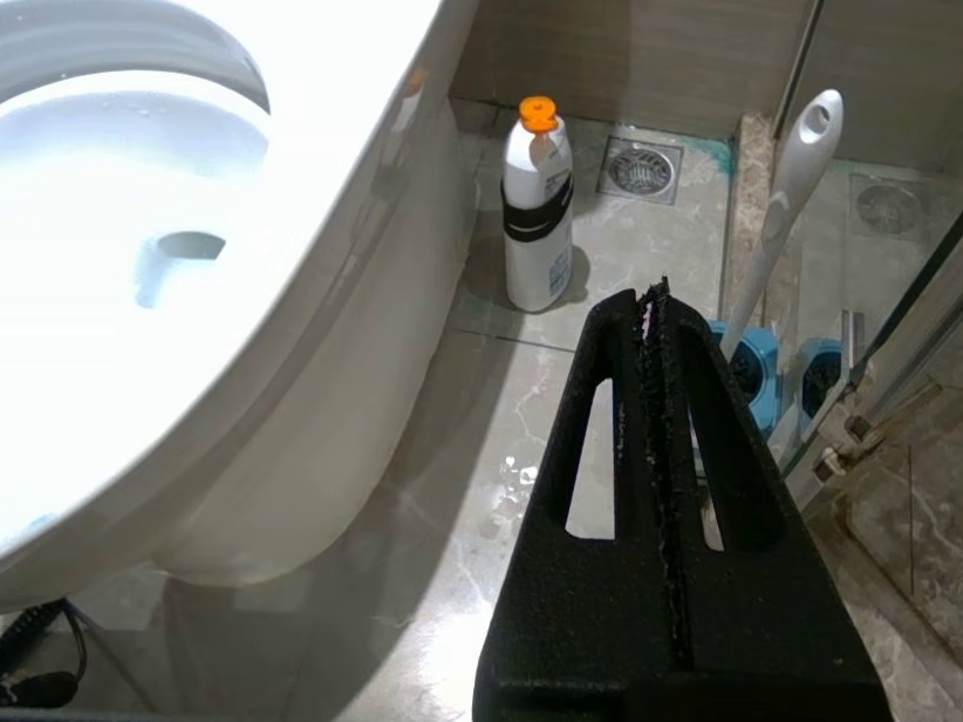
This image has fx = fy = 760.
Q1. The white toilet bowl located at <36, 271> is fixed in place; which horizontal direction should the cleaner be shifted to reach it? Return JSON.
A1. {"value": "left"}

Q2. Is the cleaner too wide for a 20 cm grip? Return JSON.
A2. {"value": false}

